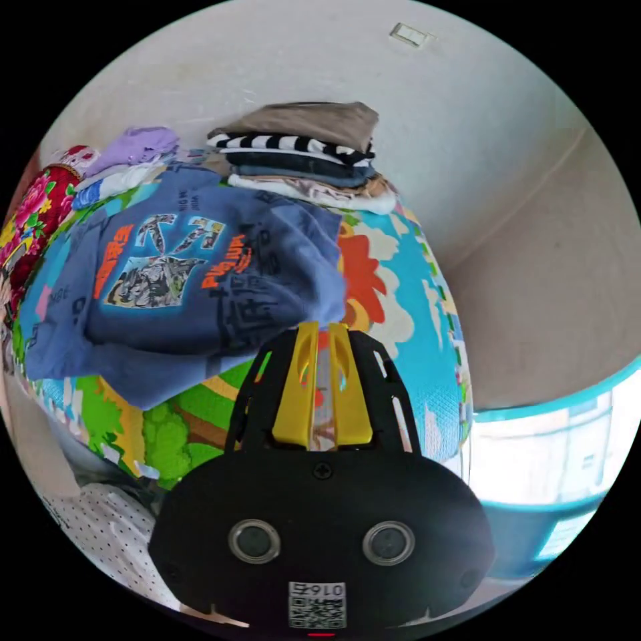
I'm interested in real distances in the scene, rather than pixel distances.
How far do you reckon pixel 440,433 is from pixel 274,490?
The distance is about 38.4 centimeters.
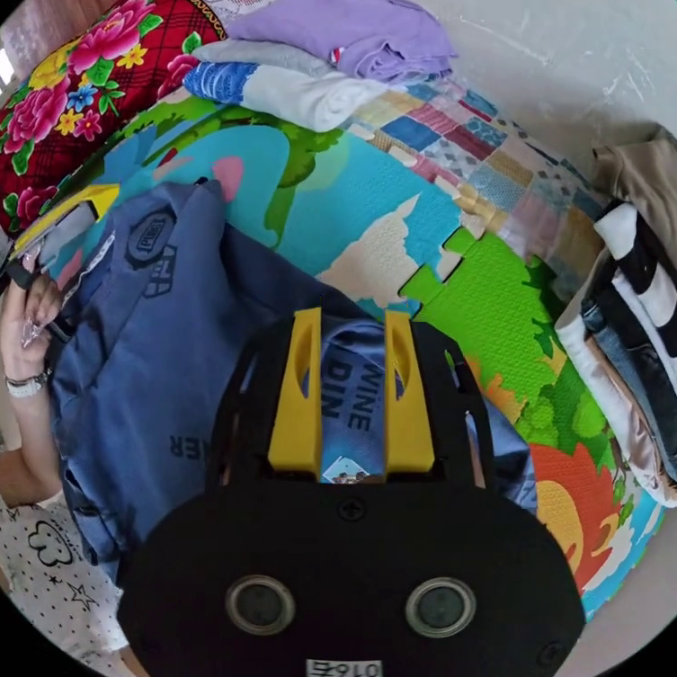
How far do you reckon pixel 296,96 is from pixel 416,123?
The distance is about 21.0 centimeters.
